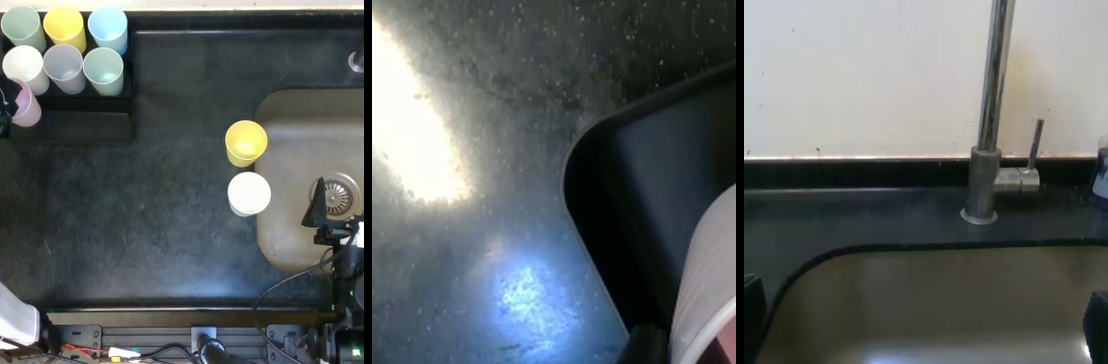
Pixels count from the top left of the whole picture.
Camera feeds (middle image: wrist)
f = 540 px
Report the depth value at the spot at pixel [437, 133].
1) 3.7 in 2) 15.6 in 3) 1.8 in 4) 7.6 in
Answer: 4) 7.6 in
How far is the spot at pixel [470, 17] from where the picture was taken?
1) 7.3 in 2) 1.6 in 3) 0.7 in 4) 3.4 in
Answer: 1) 7.3 in
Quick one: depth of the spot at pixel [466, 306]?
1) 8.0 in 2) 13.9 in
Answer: 1) 8.0 in
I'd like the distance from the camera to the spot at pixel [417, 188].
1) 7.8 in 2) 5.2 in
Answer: 1) 7.8 in
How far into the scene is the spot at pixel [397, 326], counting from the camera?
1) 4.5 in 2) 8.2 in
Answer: 2) 8.2 in
